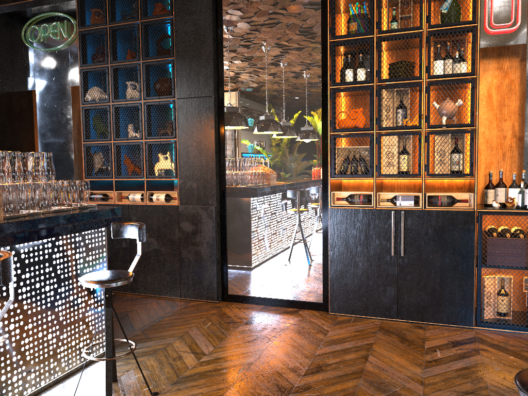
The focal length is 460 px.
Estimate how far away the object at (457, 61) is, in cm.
405.9
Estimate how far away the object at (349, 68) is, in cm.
441.6
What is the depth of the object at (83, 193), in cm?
356.1
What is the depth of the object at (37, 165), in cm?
318.6
